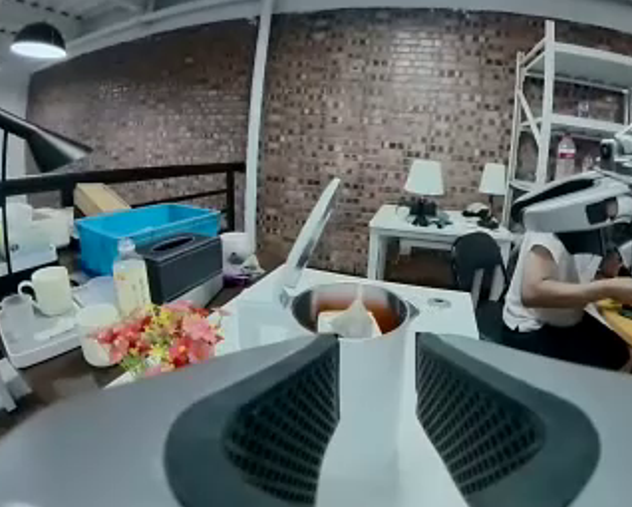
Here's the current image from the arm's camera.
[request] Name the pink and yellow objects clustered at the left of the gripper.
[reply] Flowers
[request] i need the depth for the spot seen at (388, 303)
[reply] 0.38 m
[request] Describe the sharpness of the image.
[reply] The image is somewhat soft and grainy, with fine details blurred.
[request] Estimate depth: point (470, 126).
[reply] 1.94 m
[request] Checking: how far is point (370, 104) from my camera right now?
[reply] 2.17 m
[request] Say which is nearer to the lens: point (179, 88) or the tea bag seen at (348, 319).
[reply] the tea bag seen at (348, 319)
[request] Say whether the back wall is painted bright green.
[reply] No, it's brown brick.
